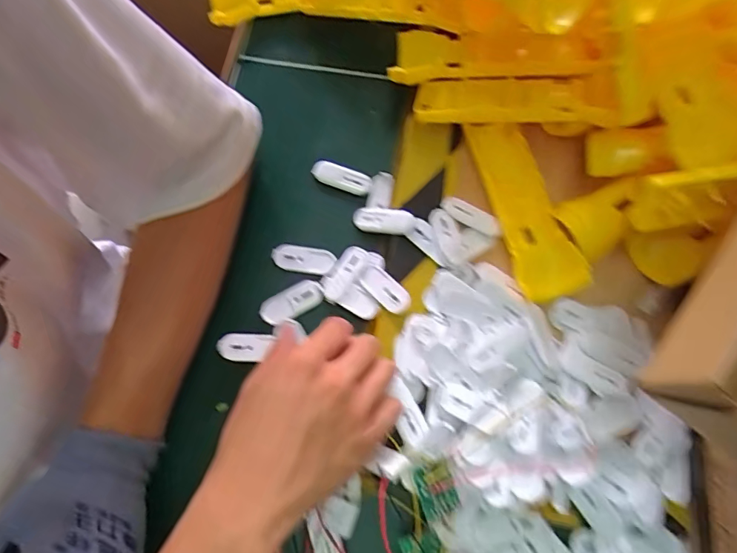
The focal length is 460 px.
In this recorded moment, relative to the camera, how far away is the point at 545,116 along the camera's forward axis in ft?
1.121

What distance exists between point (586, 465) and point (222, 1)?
47.5 cm

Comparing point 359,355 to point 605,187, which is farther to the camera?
point 605,187

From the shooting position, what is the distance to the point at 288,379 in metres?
0.270

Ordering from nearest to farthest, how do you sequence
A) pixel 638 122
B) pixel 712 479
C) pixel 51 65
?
pixel 51 65
pixel 712 479
pixel 638 122

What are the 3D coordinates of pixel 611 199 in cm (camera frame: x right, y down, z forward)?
(17.9, -5.7, 33.8)

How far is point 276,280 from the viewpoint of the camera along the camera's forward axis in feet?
1.199

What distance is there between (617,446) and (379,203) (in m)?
0.248

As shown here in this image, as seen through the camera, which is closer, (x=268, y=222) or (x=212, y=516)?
(x=212, y=516)

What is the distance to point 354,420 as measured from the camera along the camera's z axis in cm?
27.6

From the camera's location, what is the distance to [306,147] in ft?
1.275

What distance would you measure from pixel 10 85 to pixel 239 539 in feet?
0.778

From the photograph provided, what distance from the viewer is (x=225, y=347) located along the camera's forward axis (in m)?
0.336

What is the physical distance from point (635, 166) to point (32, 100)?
36.9cm

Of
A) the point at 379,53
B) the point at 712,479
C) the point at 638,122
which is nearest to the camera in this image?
the point at 712,479

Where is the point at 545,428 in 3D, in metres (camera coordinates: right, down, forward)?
(0.117, 0.101, 0.303)

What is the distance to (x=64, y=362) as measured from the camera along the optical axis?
0.324 meters

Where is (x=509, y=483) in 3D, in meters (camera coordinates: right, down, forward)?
(0.090, 0.133, 0.294)

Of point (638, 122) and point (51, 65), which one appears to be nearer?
point (51, 65)

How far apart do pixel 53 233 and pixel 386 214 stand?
0.224 meters

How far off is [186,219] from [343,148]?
154 millimetres

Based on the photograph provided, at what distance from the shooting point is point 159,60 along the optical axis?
24.7 centimetres

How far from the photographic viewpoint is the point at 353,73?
405mm
